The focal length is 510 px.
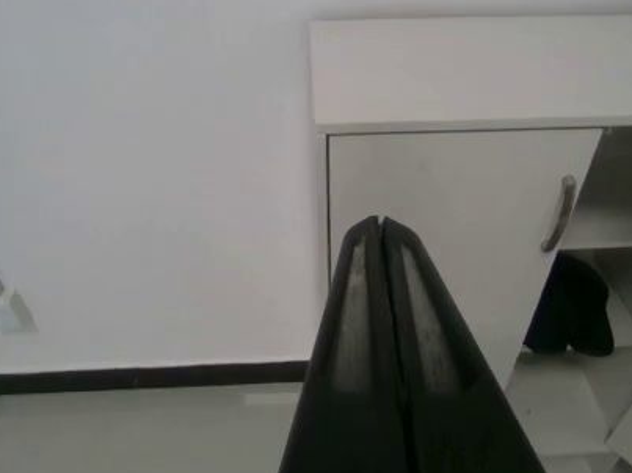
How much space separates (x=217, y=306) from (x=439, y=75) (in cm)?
67.2

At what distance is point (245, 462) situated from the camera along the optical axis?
105.5cm

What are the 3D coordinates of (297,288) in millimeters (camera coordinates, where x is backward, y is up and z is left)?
(-1003, -104, 36)

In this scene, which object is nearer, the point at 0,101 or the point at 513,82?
the point at 513,82

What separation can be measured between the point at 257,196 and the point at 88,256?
33.8 cm

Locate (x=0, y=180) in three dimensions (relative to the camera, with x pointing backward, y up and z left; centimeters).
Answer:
(-83.0, 8.7, 49.9)

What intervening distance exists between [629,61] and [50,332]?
1103 mm

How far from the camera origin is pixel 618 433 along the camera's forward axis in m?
0.858

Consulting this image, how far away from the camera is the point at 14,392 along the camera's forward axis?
46.26 inches

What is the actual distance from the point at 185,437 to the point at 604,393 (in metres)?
0.859

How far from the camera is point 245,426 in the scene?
1.108 metres

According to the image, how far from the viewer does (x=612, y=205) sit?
2.316ft

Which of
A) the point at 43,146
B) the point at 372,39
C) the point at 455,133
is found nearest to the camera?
the point at 455,133

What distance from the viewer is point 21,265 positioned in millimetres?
945

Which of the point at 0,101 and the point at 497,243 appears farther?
the point at 0,101

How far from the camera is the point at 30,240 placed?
909 mm

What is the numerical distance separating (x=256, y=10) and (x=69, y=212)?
0.463 metres

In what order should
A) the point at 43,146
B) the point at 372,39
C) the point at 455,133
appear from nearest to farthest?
the point at 455,133 → the point at 372,39 → the point at 43,146

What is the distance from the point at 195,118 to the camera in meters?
0.770

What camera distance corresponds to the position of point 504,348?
2.222ft

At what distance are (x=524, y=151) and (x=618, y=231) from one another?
287 mm

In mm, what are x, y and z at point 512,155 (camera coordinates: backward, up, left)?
(-474, 76, -185)
